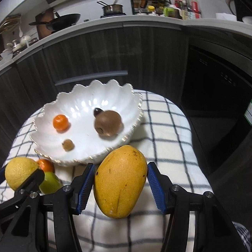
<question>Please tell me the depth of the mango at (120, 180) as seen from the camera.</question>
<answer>It's roughly 0.094 m from the lens.</answer>
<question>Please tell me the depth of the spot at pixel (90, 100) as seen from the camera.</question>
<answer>It's roughly 0.375 m from the lens.</answer>
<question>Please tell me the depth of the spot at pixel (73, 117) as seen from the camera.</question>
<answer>It's roughly 0.344 m from the lens.</answer>
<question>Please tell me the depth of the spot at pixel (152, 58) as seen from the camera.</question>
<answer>It's roughly 0.685 m from the lens.</answer>
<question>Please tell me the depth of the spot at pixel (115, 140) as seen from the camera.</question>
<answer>It's roughly 0.262 m from the lens.</answer>
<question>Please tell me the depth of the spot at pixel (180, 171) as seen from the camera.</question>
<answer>It's roughly 0.206 m from the lens.</answer>
